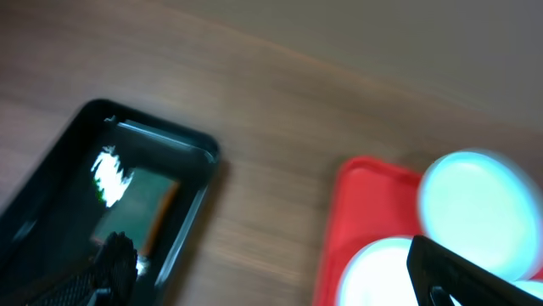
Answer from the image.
Query: After a horizontal flip of this frame, like a selfie preview, where would the black rectangular tray seen at 128,153 appear: left or right?
Result: Right
Query: To get the green sponge more centred, should the arm rotate the camera a bit right?
Result: No
Query: In a horizontally flipped print of this photo, which half, left or right, should you tell a friend to check for the part of the black rectangular tray seen at 128,153?
Result: Right
Query: If the green sponge swapped spots with whatever lies at the centre of the frame, would the centre item head left or right?
Result: Left
